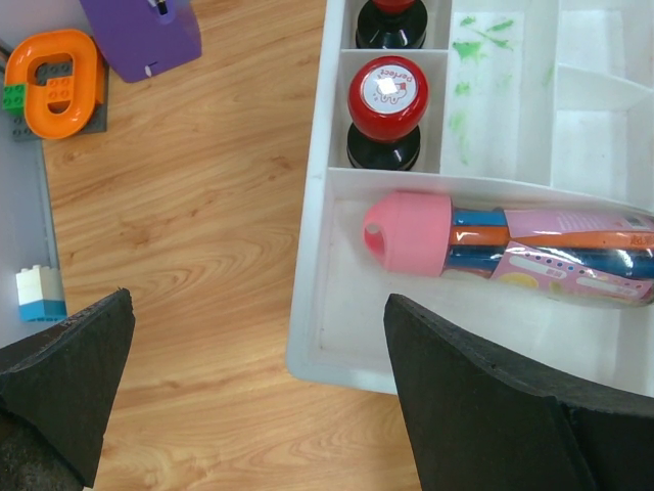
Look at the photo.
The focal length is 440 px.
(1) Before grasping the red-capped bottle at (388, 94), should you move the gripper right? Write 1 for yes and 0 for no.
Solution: 1
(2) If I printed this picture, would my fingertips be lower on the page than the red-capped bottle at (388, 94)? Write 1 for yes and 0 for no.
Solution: 1
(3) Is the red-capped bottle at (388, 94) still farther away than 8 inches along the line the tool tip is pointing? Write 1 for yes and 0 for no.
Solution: 0
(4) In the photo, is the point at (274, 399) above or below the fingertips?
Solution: below
